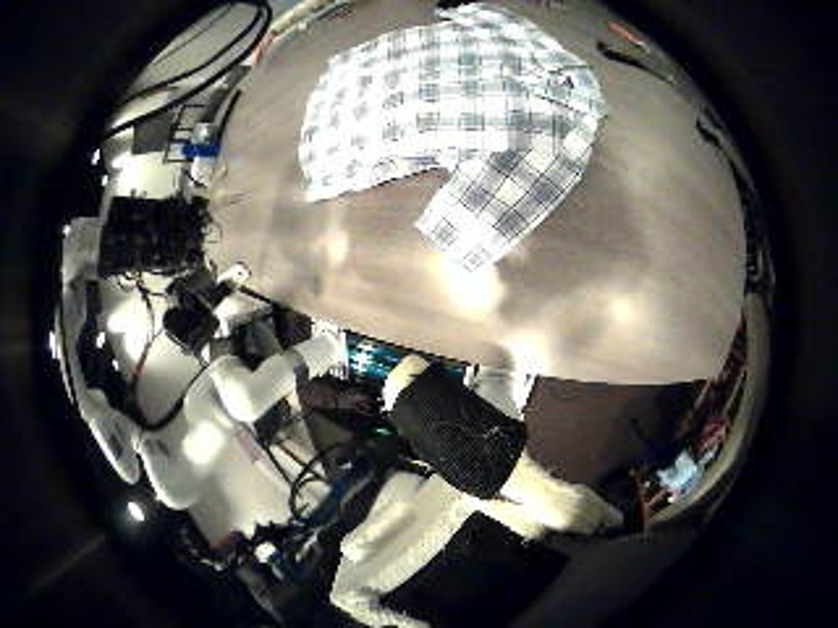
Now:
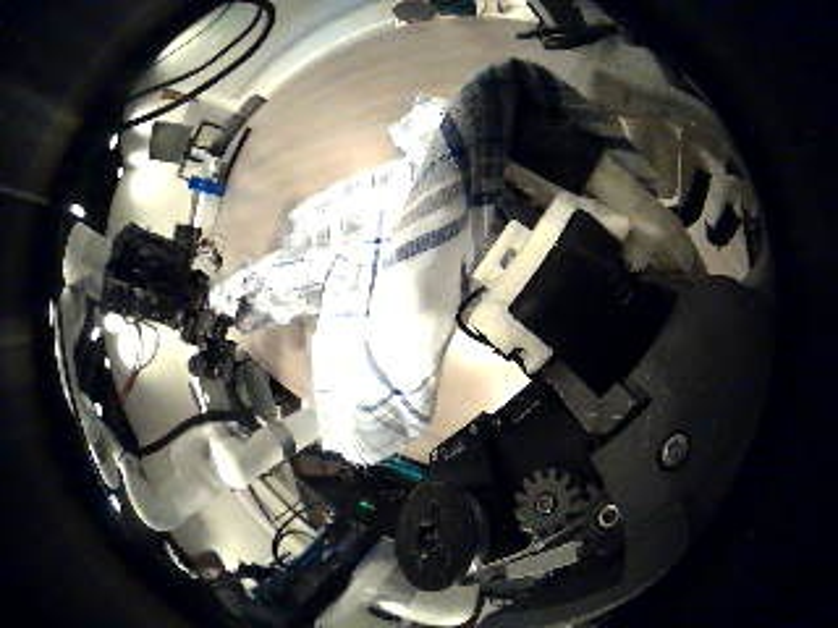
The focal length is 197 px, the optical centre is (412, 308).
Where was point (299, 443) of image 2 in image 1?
[312, 368]
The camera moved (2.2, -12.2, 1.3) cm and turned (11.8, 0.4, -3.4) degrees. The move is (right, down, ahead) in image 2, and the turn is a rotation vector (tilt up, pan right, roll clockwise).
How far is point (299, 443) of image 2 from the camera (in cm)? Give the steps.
Match in image 1: (312, 368)
Lens distortion: too large to triangulate
Depth ~ 39.2 cm
